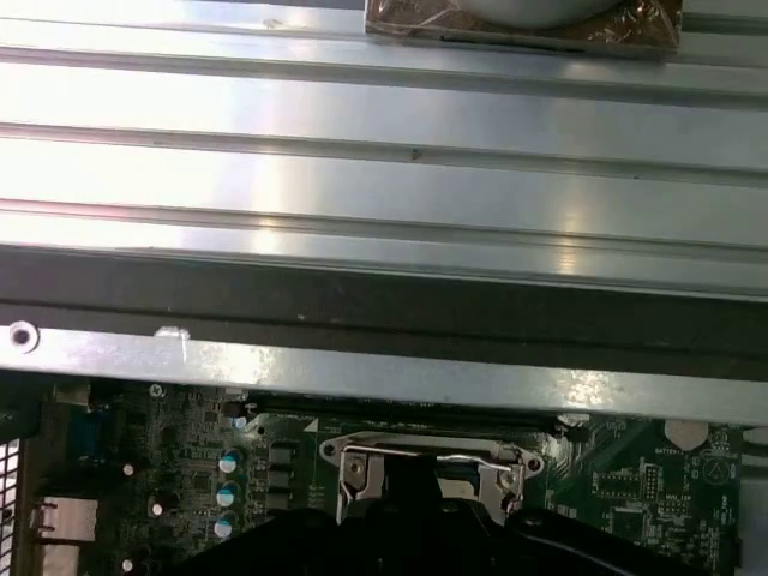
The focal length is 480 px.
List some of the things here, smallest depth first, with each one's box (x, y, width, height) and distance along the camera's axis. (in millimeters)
white rounded object: [216, 482, 22, 26], 209 mm
white rounded object: [218, 456, 20, 18], 210 mm
white rounded object: [214, 518, 19, 21], 210 mm
white rounded object: [664, 420, 45, 31], 211 mm
green computer motherboard: [71, 384, 671, 191], 218 mm
brown wrapped box: [366, 0, 317, 56], 234 mm

